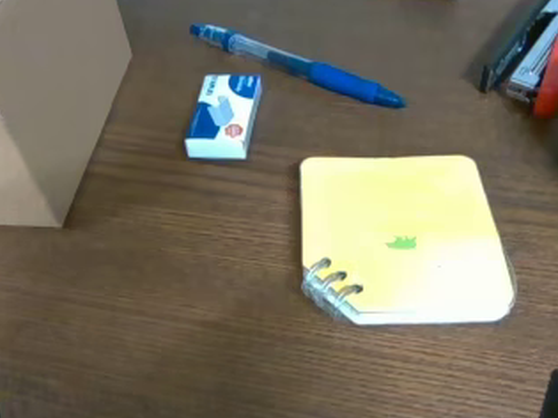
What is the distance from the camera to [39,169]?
0.25m

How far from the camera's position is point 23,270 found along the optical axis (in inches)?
10.28

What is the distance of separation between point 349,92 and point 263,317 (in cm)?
13.8

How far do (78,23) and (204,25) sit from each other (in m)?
0.10

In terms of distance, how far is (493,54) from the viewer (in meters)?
0.33

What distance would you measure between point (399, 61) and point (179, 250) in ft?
0.56

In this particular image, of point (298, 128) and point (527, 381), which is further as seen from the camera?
point (298, 128)

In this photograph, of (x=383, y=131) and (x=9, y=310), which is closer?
(x=9, y=310)

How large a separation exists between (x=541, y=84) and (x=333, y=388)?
0.620 ft

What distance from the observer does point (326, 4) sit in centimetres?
37.3

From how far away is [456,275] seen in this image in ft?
0.76

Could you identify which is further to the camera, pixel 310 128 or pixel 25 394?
pixel 310 128

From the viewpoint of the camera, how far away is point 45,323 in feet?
0.80

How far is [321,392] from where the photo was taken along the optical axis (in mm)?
218

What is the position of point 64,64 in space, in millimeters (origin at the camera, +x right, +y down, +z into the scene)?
(-101, -68, 266)

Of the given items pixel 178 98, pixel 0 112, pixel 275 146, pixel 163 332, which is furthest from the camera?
pixel 178 98

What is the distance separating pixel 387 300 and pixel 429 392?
0.04m

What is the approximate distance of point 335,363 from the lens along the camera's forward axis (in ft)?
0.74

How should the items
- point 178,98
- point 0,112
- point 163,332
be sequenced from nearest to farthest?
point 0,112, point 163,332, point 178,98

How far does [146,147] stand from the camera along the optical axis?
303 mm

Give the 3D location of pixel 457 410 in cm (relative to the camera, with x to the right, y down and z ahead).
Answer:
(6.4, 7.2, 21.1)

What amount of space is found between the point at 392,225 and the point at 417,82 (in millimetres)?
111

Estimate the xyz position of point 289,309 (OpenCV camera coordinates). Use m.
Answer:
(0.004, 0.041, 0.240)
